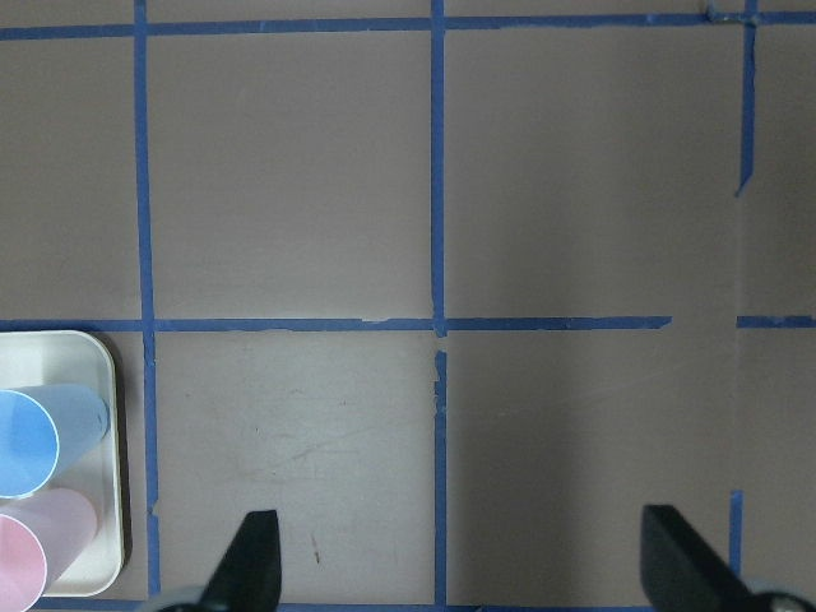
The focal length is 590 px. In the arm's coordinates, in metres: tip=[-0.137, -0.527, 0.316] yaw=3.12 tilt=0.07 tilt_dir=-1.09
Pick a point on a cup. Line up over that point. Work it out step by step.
Cup: pixel (52, 423)
Going straight down, the gripper lands at: (440, 360)
Gap right in the picture: about -0.276 m
Gap up in the picture: about -0.035 m
Picture right, in the arm's axes = (cos(yaw), sin(yaw)) = (cos(3.12), sin(3.12)) = (-1.000, 0.022)
Picture up, in the arm's axes = (-sin(yaw), cos(yaw)) = (-0.022, -1.000)
Move = gap right * picture right + gap up * picture up = -0.276 * (-1.000, 0.022) + (-0.035) * (-0.022, -1.000) = (0.277, 0.029) m
New position = tip + move = (-0.137, -0.527) + (0.277, 0.029) = (0.140, -0.498) m
Length of the move = sqrt(0.277^2 + 0.029^2) = 0.279 m
Lined up before moving (within 0.02 m)? 0.279 >= 0.02, so no
